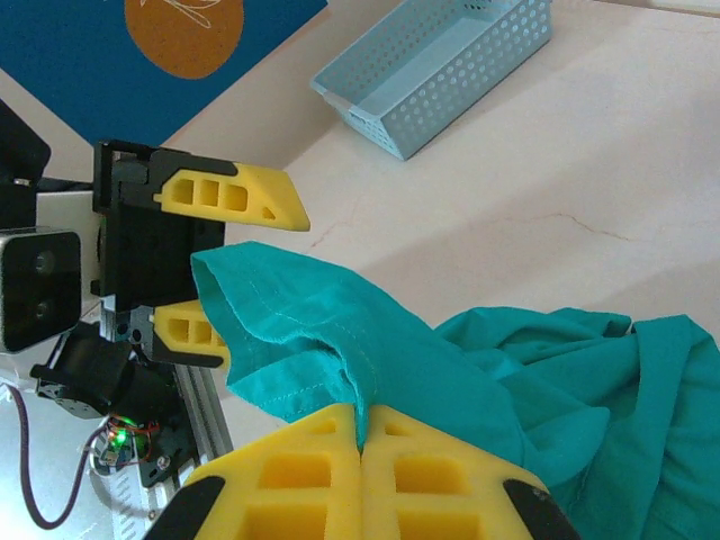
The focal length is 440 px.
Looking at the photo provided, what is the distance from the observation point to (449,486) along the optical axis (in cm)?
7.1

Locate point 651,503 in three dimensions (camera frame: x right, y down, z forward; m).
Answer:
(0.181, 0.143, 0.269)

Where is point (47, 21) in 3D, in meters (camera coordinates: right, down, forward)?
(-0.379, -0.304, 0.536)

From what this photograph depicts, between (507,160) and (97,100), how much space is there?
21.65 inches

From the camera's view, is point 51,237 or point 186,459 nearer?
point 51,237

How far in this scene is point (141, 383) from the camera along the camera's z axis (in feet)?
1.594

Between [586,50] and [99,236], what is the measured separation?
59.2 cm

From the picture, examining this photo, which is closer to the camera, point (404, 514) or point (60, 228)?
point (404, 514)

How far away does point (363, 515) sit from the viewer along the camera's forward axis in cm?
5.7

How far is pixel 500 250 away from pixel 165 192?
1.111 ft

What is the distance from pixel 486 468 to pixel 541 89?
0.583 meters

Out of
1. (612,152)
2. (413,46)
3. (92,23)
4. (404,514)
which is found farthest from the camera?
(413,46)

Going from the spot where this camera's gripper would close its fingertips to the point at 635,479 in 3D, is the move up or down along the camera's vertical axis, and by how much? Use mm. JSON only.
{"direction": "down", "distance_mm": 95}

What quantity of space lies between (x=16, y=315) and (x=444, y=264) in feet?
1.229

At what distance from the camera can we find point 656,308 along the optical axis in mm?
345

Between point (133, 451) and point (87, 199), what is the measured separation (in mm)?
405

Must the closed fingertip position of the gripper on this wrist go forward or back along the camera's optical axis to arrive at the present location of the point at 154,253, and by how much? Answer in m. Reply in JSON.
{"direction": "forward", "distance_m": 0.120}

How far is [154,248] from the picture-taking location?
0.700ft

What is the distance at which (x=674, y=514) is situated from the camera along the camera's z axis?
26.4 centimetres

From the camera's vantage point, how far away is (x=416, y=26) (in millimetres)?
693

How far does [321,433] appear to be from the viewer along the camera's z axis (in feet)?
0.258

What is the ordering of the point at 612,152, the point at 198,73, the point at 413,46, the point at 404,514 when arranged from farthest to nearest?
the point at 413,46, the point at 198,73, the point at 612,152, the point at 404,514

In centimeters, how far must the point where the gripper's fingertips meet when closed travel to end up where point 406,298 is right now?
37.1

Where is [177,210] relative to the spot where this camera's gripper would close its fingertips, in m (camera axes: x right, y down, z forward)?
(-0.079, -0.059, 0.096)

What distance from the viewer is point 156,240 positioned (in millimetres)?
214

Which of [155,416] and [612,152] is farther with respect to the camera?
[155,416]

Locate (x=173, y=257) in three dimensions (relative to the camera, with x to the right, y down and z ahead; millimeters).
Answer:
(-93, -7, 224)
